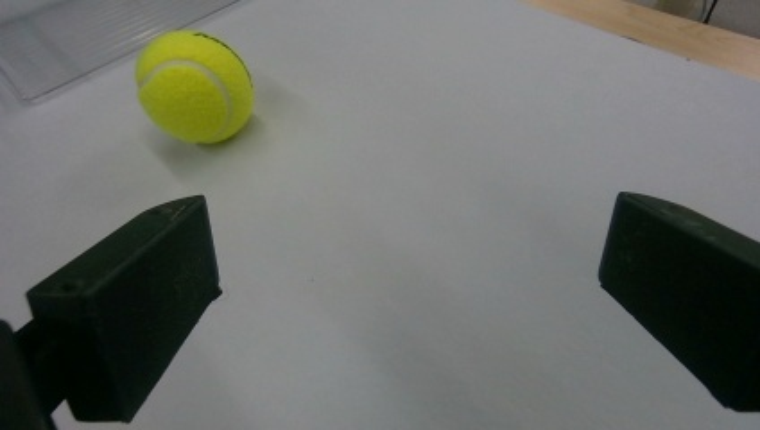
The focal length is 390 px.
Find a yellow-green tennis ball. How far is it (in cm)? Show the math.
Pixel: (190, 72)
Endpoints: (195, 31), (195, 142)
Size in the image = 142 - 31 = 111 px
Actual size ≈ 6.3 cm
Distance = focal length * actual size / size in the image = 390 * 6.3 / 111 = 22.1 cm
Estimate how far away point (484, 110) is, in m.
0.261
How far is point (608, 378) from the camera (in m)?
0.160
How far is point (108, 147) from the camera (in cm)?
26.5
